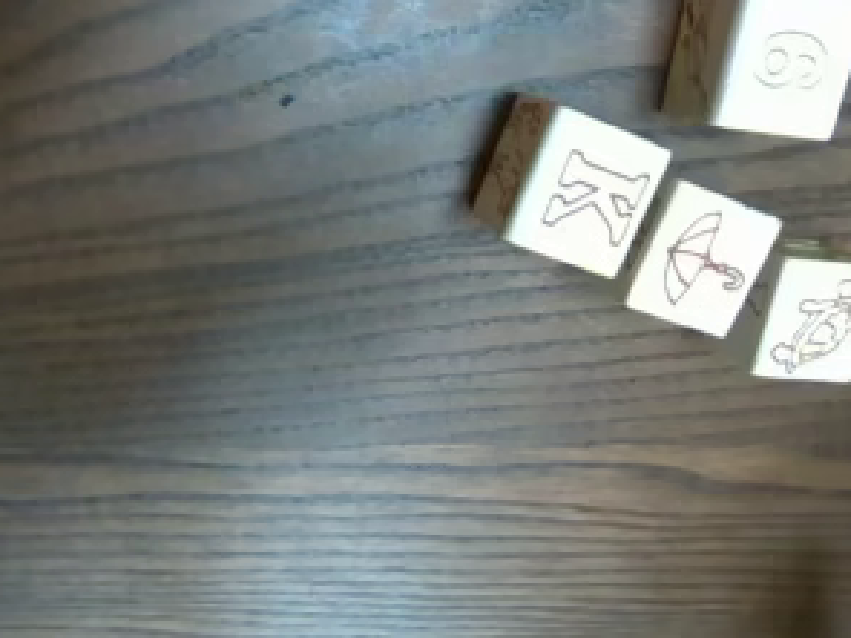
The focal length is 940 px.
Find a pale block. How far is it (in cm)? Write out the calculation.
Position in the image: (573, 170)
Opposite edges: (492, 157), (641, 216)
Span in the image = sqrt((641 - 492)^2 + (216 - 157)^2) = 160 px
Actual span ≈ 3.7 cm
Depth = focal length * actual span / span in the image = 940 * 3.7 / 160 = 21.7 cm
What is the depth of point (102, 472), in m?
0.240
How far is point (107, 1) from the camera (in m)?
0.194
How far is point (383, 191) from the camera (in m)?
0.222
